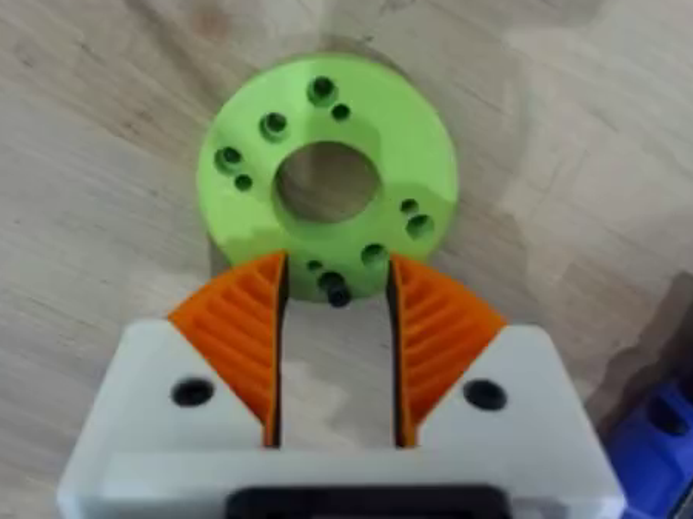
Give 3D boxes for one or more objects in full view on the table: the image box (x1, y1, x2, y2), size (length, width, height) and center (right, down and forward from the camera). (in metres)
- green plastic ring: [197, 54, 457, 302], [0.083, 0.080, 0.025], [-0.006, -0.029, 0.194] m

